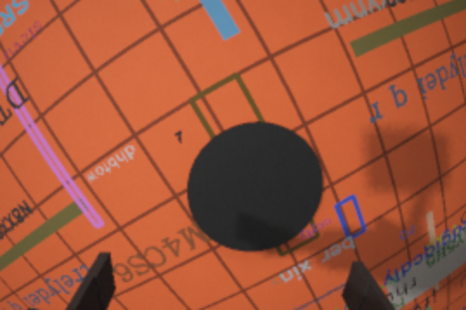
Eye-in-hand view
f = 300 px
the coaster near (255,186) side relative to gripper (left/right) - right
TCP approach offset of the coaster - 9.0 centimeters
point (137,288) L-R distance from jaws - left by 7.1 centimeters
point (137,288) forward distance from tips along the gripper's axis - 9.2 centimeters
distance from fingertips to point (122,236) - 12.3 centimeters
